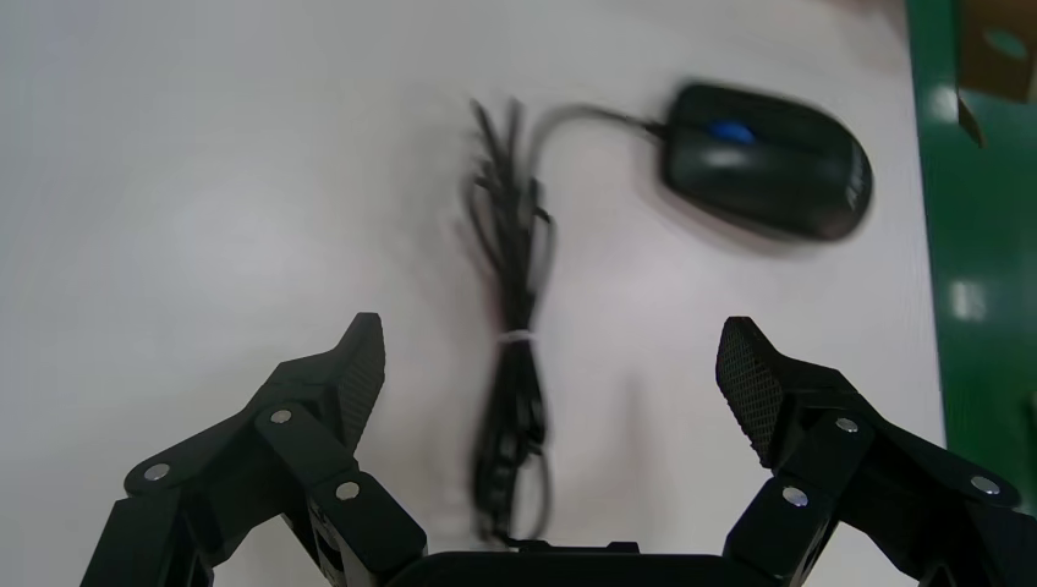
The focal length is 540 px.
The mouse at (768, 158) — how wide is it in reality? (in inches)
2.4
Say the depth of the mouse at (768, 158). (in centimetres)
23.8
